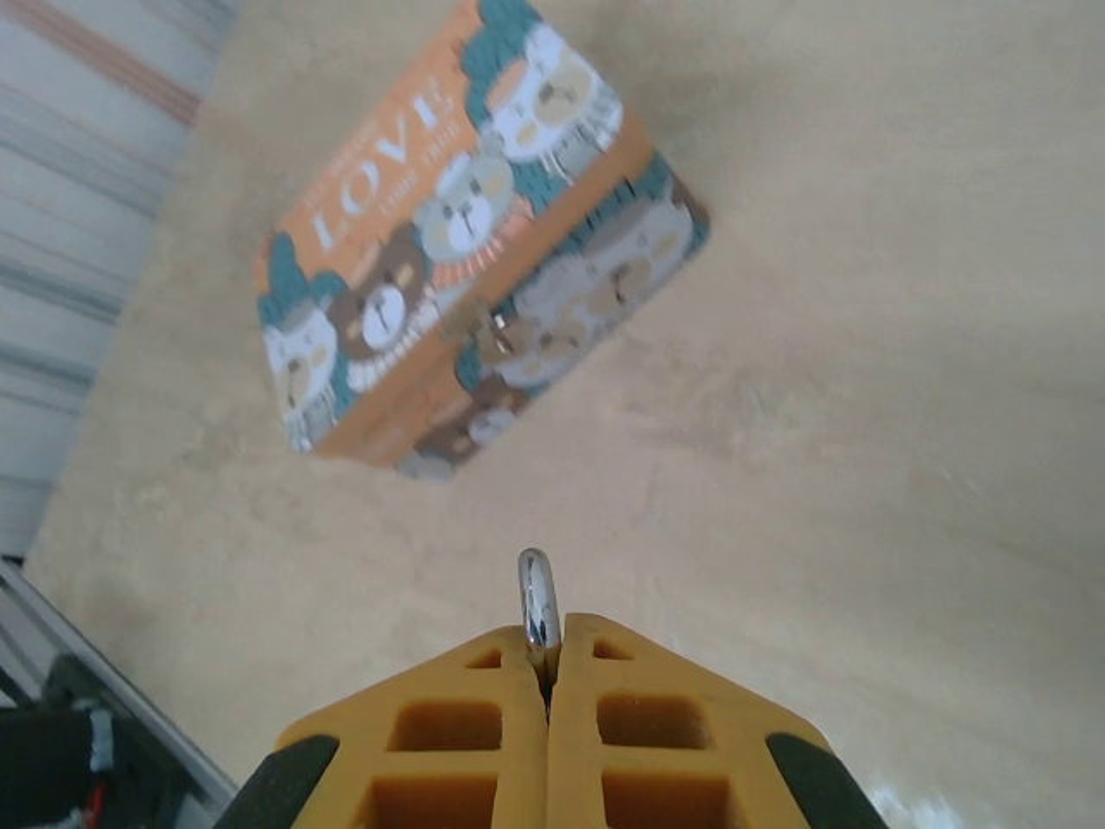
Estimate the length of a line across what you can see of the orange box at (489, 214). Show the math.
True size ≈ 17.1 cm
Edges: (285, 420), (613, 91)
Size in pixels = √((613 - 285)² + (420 - 91)²) = 465 px
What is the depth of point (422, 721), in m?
0.073
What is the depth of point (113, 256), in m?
0.669
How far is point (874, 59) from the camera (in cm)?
24.2
